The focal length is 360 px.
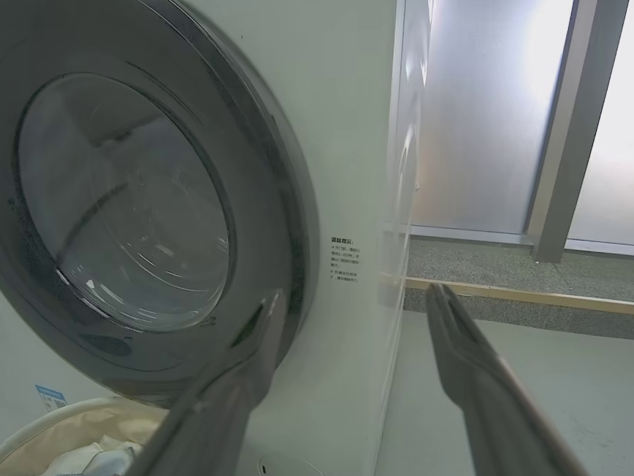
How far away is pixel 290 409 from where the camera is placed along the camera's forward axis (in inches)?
18.52

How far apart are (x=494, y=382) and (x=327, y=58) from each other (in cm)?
30.2

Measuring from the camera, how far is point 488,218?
1297 mm

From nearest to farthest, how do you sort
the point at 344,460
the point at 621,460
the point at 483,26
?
the point at 344,460 → the point at 621,460 → the point at 483,26

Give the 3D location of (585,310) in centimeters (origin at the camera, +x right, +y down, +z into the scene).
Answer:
(76.2, 20.6, 93.3)

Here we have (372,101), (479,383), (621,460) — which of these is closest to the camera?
(479,383)

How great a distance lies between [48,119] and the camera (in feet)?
1.47

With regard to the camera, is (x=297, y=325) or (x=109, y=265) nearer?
(x=297, y=325)

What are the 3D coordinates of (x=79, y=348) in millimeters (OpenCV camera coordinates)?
(-321, 150, 509)

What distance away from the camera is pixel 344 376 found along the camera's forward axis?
0.42 m

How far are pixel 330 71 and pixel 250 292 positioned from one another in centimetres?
23.0

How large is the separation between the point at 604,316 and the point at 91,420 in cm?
120.2

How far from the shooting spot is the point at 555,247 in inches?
43.85

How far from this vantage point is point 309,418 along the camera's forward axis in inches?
18.35

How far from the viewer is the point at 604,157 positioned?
108.1 centimetres

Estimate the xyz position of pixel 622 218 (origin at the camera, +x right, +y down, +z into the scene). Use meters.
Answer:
(1.065, -0.071, 1.131)

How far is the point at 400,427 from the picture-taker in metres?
0.71

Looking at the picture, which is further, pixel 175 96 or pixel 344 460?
pixel 344 460

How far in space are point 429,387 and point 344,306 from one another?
21.57 inches

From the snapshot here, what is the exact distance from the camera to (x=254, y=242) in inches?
14.32

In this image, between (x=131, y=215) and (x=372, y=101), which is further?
(x=131, y=215)

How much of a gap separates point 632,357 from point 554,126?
0.74 meters

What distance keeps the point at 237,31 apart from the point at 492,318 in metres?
1.02
